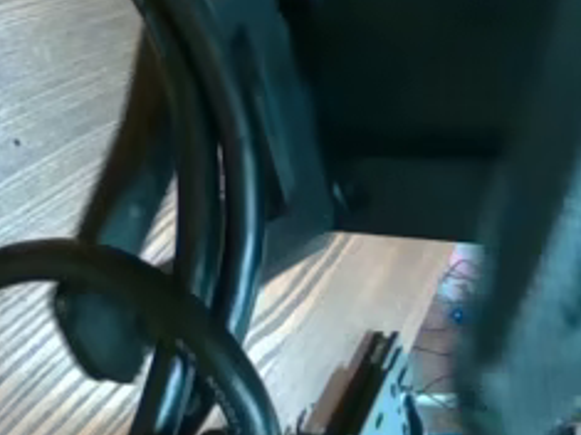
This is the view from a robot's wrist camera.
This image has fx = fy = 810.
| d(the spot at pixel <490, 16>, the spot at pixel <72, 6>) (m) | 0.263 |
| d(the spot at pixel <354, 184>, the spot at pixel <327, 290>) (m) | 0.403 |
| d(the spot at pixel <305, 213>, the spot at pixel <310, 203>) (m) | 0.003 |
| estimated depth of the spot at pixel <310, 203> (m) | 0.158 |
| measured depth of the spot at pixel <559, 389> (m) | 0.093 |
| distance camera to the spot at pixel <327, 290> (m) | 0.559 |
